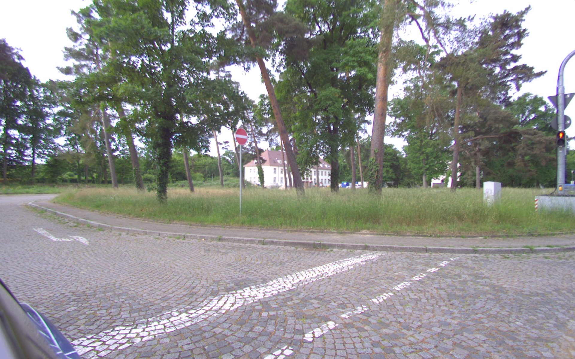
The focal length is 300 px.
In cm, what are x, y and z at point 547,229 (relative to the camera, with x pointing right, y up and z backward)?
(806, -150, -911)

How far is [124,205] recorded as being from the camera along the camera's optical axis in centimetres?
1439

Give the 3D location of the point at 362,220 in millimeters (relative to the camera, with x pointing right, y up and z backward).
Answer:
(2480, -1268, -9286)

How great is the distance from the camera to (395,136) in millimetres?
14722

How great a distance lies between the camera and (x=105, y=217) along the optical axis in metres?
12.8

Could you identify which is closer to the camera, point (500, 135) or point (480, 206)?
point (480, 206)

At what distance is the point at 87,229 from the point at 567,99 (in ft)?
59.9

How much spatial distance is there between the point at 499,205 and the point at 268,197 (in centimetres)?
752

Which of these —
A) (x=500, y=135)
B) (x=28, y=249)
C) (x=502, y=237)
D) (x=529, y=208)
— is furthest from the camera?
(x=500, y=135)

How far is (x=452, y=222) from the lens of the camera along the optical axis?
929 cm

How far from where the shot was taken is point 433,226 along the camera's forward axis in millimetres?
8896

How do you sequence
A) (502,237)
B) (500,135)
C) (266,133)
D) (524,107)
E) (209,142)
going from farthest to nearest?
(524,107) → (266,133) → (500,135) → (209,142) → (502,237)

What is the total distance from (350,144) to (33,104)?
260ft

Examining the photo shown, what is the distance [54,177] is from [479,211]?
8815cm

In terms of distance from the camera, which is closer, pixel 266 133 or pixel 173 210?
pixel 173 210

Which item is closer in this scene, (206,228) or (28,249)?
(28,249)

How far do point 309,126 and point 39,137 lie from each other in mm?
74982

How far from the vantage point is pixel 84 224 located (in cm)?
1186

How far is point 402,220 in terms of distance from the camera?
9.20 metres

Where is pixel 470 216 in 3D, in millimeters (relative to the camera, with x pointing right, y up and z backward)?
(5868, -1155, -9337)

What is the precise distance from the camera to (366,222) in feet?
30.2

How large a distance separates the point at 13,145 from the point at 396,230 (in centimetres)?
8534

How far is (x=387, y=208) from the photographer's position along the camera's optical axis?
30.9 ft
